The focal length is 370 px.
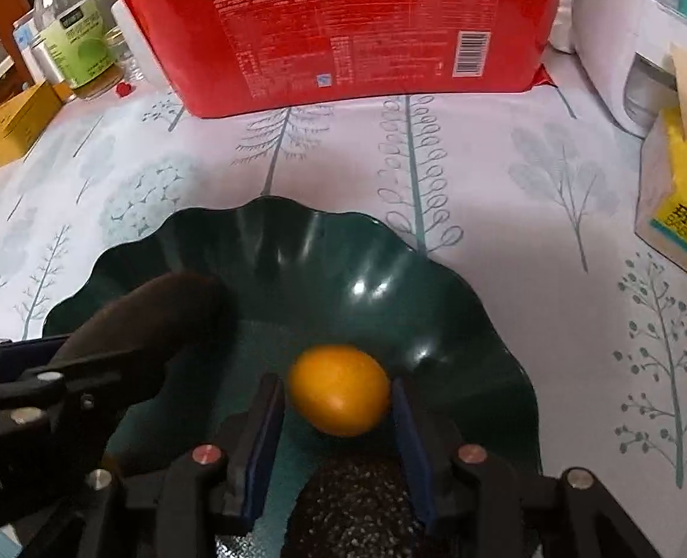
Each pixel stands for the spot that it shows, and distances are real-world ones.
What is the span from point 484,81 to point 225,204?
7.84 inches

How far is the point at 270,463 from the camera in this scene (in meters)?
0.09

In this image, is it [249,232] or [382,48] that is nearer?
[249,232]

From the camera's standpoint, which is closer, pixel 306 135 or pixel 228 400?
pixel 228 400

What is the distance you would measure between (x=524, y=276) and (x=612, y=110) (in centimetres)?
17.9

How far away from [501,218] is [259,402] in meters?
0.15

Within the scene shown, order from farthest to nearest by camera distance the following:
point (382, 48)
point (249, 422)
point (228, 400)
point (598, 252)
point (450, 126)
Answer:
1. point (450, 126)
2. point (382, 48)
3. point (598, 252)
4. point (228, 400)
5. point (249, 422)

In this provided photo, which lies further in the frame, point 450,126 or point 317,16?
point 450,126

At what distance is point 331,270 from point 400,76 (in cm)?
15.6

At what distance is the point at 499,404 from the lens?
117 mm

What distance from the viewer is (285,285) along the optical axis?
163mm

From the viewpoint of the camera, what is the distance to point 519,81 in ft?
0.74

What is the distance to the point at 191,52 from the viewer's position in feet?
0.61

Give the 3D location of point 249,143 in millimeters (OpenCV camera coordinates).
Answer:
(-63, -91, 232)

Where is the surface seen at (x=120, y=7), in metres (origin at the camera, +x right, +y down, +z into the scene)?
(-0.199, -0.247, 0.220)

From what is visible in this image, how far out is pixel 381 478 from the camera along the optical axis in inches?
3.63

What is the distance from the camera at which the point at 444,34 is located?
0.19 meters

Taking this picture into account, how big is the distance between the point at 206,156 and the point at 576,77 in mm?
321

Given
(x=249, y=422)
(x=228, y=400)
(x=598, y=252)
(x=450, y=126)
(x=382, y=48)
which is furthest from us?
(x=450, y=126)

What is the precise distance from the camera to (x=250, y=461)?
0.254ft

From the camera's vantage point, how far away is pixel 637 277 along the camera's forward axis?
0.513 feet

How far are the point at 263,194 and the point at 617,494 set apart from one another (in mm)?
242

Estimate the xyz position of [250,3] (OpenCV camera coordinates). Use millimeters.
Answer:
(-51, -155, 161)
